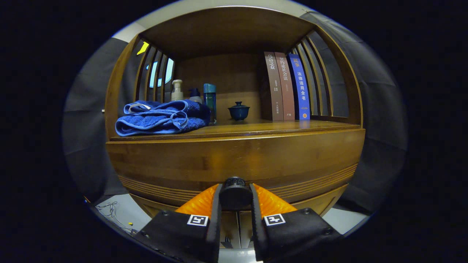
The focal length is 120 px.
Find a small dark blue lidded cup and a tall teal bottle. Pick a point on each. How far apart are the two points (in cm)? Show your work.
Small dark blue lidded cup: at (238, 110), depth ≈ 37.4 cm
Tall teal bottle: at (210, 102), depth ≈ 34.7 cm
Difference in the image plane ≈ 9.2 cm
Depth difference = 37.4 - 34.7 = 2.7 cm
Straight-line distance = √(difference in the image plane² + depth difference²) = √(9.2² + 2.7²) = 9.6 cm
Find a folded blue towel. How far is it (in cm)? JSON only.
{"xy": [161, 117], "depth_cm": 16.4}
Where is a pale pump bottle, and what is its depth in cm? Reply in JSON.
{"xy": [177, 91], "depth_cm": 34.7}
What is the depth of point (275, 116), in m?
0.333
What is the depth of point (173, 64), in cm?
40.6
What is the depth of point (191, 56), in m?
0.412
